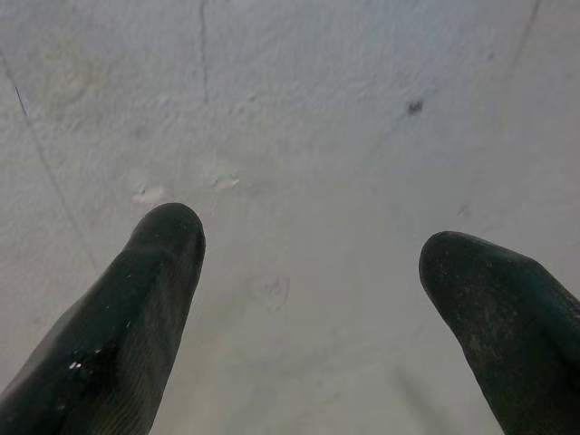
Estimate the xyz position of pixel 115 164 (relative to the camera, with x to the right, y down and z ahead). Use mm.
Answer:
(-87, -25, 182)

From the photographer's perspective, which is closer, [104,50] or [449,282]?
[449,282]

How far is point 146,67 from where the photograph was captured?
157 millimetres

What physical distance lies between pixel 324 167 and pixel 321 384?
0.22m

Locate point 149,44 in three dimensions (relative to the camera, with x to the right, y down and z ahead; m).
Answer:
(-0.058, -0.070, 0.152)

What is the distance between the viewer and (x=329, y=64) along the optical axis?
0.547 ft

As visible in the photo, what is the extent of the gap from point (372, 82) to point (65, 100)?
0.452 feet

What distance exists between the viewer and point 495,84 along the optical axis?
0.600 ft

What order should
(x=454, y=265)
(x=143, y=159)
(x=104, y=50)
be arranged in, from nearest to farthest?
(x=454, y=265)
(x=104, y=50)
(x=143, y=159)

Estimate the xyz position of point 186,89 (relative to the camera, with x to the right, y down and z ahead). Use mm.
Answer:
(-47, -56, 165)

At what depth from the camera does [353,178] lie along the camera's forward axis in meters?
0.20

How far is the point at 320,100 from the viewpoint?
0.578ft

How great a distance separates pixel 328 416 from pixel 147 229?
361mm

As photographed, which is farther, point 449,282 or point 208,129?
point 208,129

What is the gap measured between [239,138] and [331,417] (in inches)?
12.60

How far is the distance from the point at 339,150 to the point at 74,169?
132 millimetres

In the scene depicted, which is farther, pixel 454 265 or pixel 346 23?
pixel 346 23

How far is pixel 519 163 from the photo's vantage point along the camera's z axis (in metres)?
0.21

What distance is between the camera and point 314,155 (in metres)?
0.19

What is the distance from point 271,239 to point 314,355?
0.430 ft

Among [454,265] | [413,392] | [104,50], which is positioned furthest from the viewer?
[413,392]

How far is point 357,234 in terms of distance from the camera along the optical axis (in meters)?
0.23

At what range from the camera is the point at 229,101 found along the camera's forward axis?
17.1 centimetres
